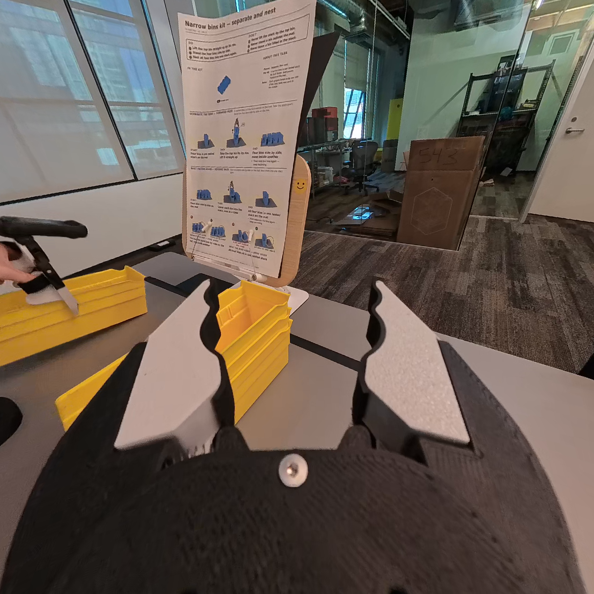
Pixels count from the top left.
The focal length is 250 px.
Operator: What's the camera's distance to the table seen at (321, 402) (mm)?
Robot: about 405 mm
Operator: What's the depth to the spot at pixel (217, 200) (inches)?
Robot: about 20.5 in
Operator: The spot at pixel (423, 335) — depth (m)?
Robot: about 0.090 m
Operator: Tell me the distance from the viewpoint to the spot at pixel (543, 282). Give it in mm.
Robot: about 1898 mm
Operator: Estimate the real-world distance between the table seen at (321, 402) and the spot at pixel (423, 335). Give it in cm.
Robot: about 35.2 cm
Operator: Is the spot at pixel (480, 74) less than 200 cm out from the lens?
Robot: nope
